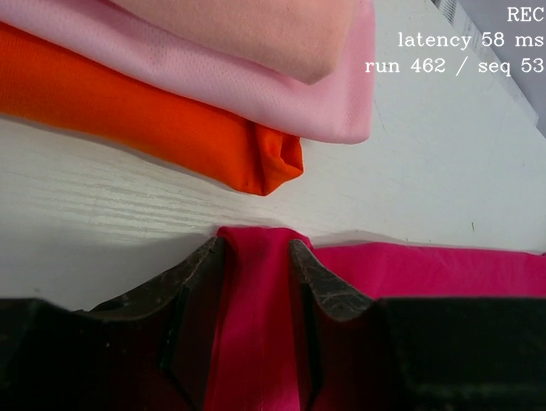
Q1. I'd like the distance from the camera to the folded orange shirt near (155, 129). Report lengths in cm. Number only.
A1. 11.6

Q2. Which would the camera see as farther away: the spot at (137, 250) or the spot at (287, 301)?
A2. spot at (287, 301)

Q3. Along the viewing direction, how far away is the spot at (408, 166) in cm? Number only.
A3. 26.0

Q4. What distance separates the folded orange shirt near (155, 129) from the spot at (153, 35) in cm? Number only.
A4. 3.0

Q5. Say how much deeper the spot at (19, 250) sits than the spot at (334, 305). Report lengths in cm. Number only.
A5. 3.5

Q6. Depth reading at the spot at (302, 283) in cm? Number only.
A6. 9.3

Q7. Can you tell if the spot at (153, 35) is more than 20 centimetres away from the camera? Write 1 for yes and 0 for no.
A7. 0

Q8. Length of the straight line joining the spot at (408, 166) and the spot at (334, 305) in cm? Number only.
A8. 21.4

